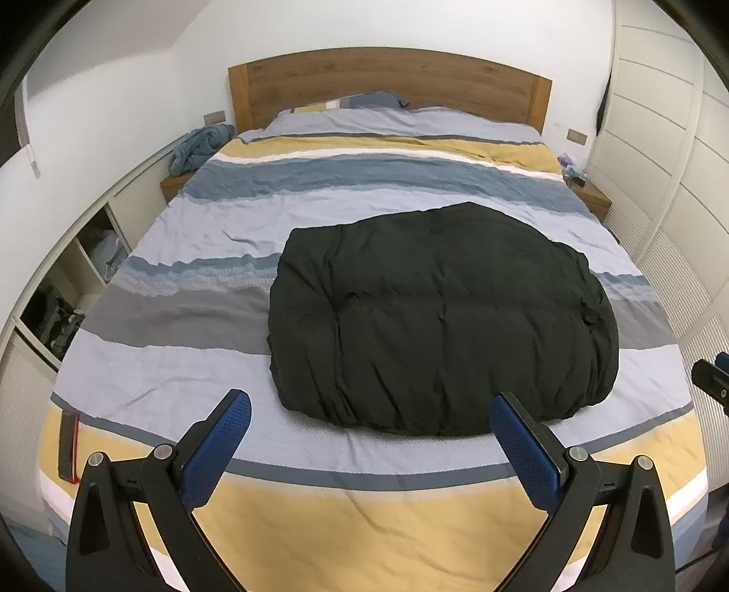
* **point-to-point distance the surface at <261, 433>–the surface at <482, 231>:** 14.7 inches
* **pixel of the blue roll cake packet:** Not in the image
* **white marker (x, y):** White marker not visible
